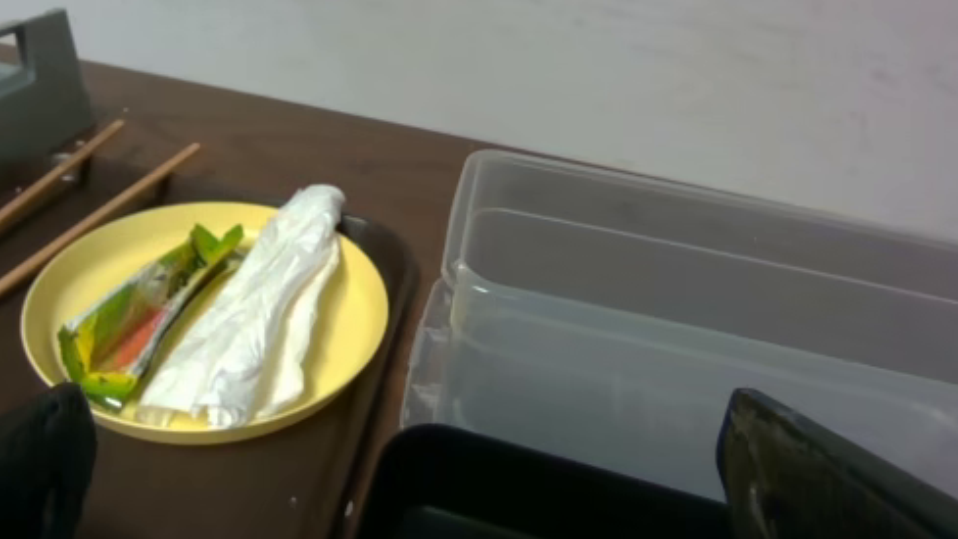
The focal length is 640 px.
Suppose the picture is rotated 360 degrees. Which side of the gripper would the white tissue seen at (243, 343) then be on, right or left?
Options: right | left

left

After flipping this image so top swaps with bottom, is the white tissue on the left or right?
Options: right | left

left

